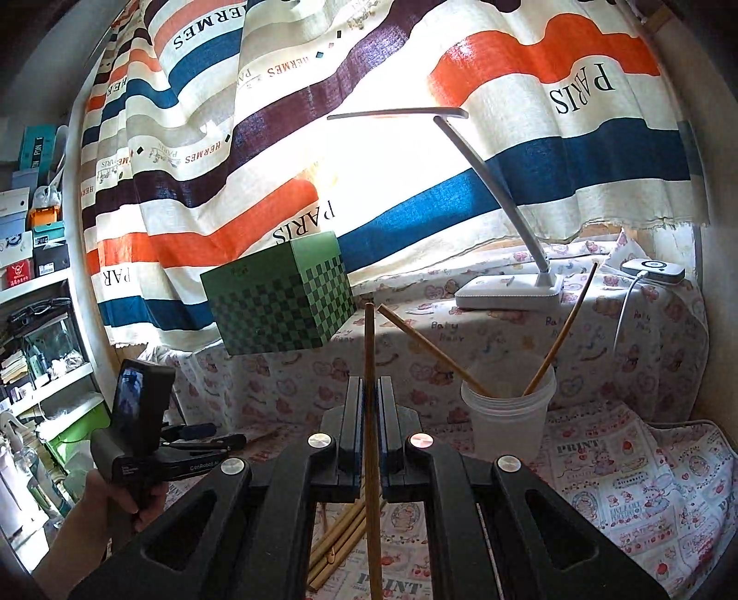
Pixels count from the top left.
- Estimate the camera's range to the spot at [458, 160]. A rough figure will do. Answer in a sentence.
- From where the picture was taken, the spot at [458, 160] is about 33 cm away.
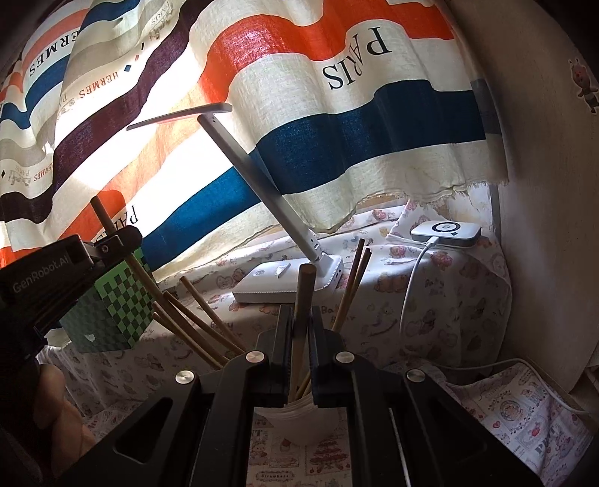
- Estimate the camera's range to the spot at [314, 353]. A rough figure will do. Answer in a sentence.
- From where the picture was taken, the spot at [314, 353] is about 8 cm away.
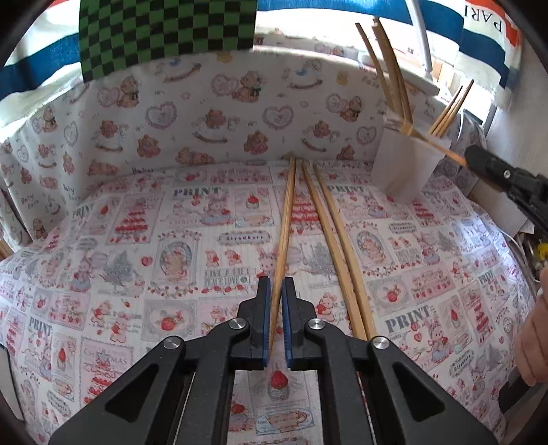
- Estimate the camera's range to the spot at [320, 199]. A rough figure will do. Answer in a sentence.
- From where the picture was taken, the spot at [320, 199] is about 22 cm away.
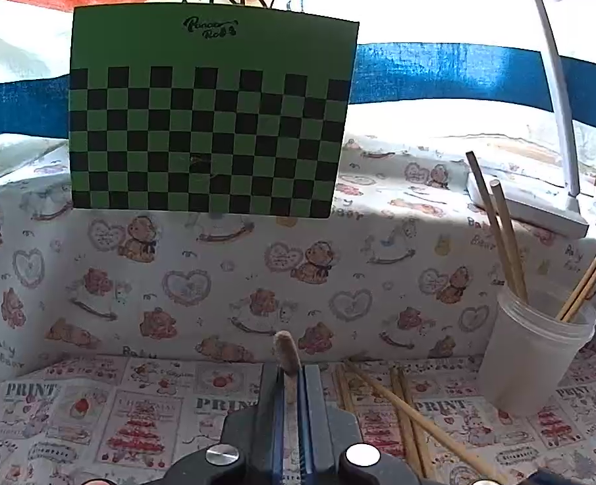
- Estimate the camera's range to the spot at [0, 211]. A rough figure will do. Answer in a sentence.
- From where the picture was taken, the spot at [0, 211] is about 25 cm away.
